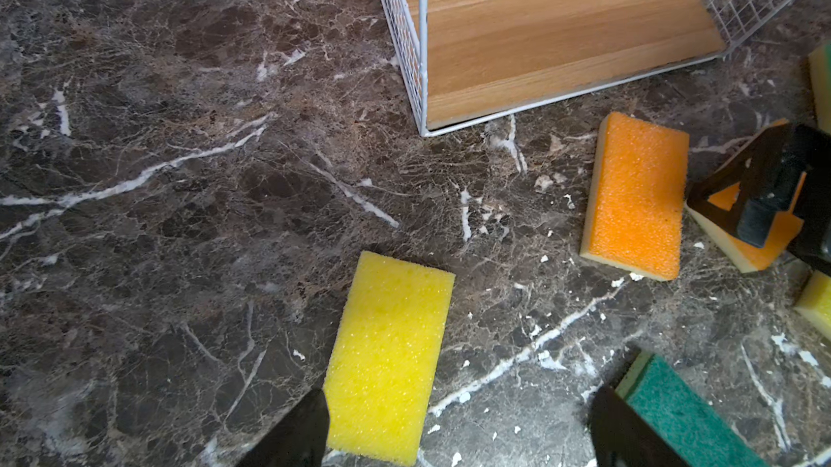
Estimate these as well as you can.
**Question:** is the gripper right of the yellow rectangular foam sponge at pixel (383,363)
[A] No [B] Yes
**Answer:** B

